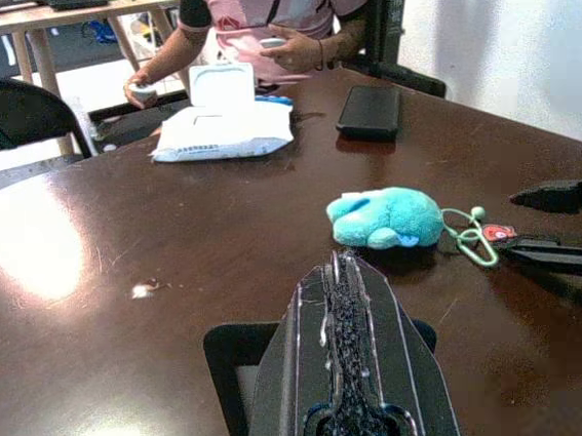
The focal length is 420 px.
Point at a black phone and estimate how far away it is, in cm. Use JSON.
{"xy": [371, 113], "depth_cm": 54.2}
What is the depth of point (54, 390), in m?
0.267
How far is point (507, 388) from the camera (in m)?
0.255
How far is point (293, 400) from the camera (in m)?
0.060
